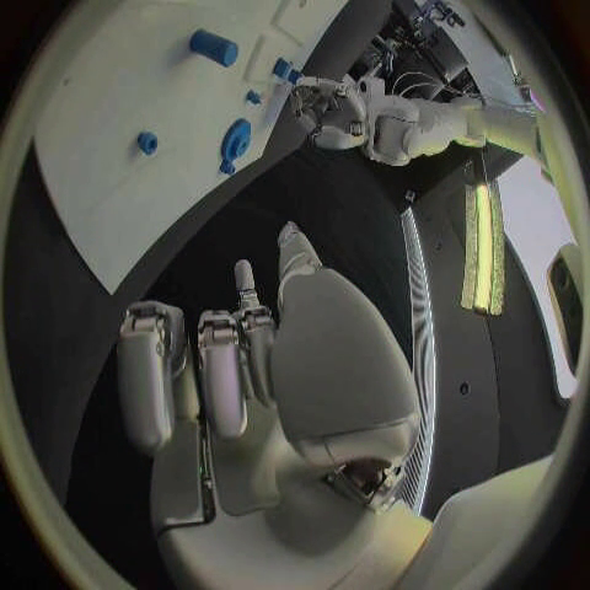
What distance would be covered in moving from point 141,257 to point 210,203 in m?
0.173

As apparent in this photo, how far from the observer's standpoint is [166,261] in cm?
25.5

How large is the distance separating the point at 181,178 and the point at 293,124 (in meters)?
0.396

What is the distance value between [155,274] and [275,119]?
1.142 ft

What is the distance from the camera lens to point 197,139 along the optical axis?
14.3 centimetres

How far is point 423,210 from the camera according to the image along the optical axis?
200.3 centimetres

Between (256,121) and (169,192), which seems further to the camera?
(256,121)

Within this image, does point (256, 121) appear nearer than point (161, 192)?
No

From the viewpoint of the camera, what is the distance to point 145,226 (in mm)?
146

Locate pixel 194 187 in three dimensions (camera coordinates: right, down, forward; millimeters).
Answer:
(-143, -128, 205)

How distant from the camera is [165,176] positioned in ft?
0.437

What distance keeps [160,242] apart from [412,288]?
84.85 inches

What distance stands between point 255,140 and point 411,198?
9.837 ft

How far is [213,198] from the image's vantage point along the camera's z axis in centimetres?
29.9

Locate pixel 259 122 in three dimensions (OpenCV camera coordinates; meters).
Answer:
(-0.056, -0.254, 0.241)

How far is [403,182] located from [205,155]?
10.174 feet

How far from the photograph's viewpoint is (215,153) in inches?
7.71

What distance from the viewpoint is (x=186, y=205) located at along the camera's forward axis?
0.695ft

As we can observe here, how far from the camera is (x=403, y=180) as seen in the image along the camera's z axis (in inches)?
83.94

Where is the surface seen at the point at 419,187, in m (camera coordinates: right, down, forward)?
(2.183, -1.445, 2.078)
